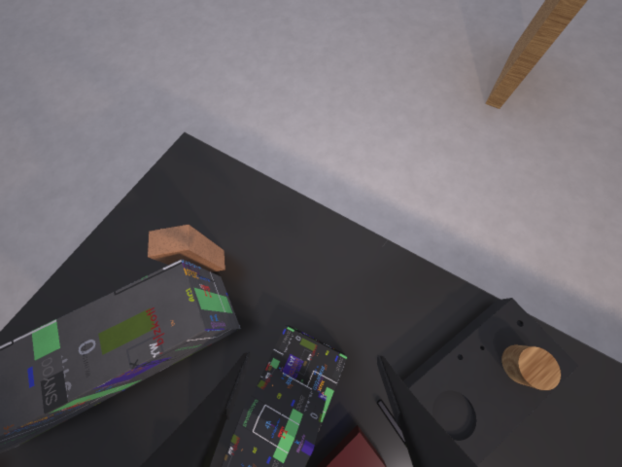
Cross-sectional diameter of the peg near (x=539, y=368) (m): 0.034
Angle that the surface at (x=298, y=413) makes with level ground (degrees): 61
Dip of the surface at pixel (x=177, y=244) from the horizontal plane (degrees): 0
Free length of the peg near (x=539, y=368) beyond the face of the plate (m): 0.022
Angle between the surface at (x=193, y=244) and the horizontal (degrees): 90
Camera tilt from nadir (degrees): 20
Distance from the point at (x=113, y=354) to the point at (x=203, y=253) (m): 0.106
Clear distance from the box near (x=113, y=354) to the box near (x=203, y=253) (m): 0.008
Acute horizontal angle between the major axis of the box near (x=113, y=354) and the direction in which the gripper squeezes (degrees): 28
